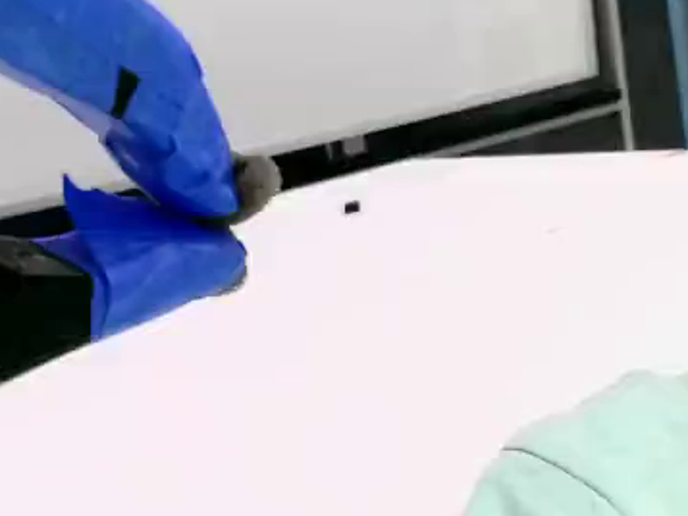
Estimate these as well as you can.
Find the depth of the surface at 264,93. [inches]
I'd say 22.7 in.
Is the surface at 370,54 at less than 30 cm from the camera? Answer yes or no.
no
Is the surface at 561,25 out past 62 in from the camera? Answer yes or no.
no
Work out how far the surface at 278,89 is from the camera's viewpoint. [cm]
That's 58.2 cm.
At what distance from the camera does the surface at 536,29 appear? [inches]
Somewhere near 26.8 in.
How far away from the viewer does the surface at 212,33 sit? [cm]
Roughly 55.8 cm.
